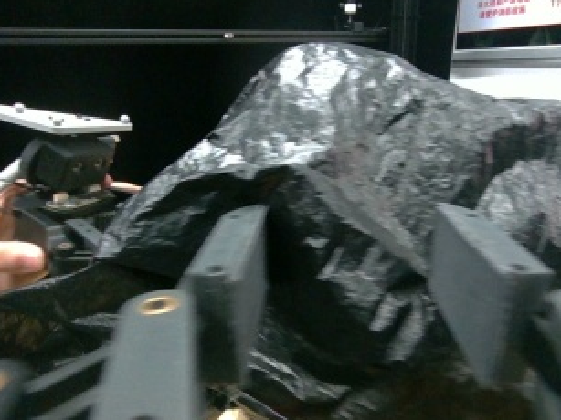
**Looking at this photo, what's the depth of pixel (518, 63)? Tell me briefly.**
Maybe 4.6 ft.

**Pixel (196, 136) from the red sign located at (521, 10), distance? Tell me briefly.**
Looks like 4.1 ft.

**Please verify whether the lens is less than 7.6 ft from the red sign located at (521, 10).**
Yes

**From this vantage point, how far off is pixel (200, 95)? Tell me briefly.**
4.4 ft or so.

